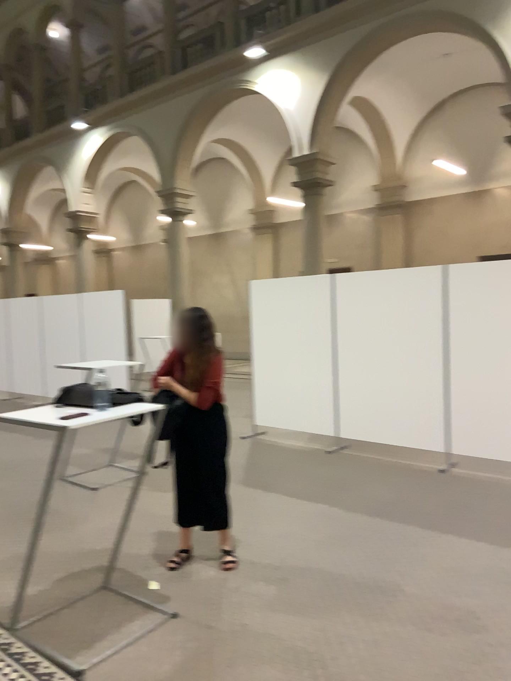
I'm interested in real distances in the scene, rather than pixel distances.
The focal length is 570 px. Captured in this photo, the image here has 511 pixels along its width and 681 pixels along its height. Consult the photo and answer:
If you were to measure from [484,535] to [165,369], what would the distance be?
94.0 inches

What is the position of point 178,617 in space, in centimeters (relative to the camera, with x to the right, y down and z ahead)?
(-39, 144, 288)

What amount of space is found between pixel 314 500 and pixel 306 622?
173 centimetres

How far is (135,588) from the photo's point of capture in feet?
10.4

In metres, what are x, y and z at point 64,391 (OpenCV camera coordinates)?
(-1.01, 0.31, 3.02)

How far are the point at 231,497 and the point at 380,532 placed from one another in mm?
1289

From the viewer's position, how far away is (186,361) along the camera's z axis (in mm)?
3396

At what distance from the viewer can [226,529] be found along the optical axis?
3539mm

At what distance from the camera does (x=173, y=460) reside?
3.47m

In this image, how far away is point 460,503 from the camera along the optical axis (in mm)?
4383

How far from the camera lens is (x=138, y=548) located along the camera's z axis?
12.2ft

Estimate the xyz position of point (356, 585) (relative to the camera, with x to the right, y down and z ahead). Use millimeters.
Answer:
(568, 1401, 3156)

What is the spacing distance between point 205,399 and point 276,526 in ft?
4.21

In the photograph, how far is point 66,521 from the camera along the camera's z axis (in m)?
4.20

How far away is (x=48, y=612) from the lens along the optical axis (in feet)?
9.72

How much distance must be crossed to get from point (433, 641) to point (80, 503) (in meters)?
2.97

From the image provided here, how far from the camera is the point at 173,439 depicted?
133 inches
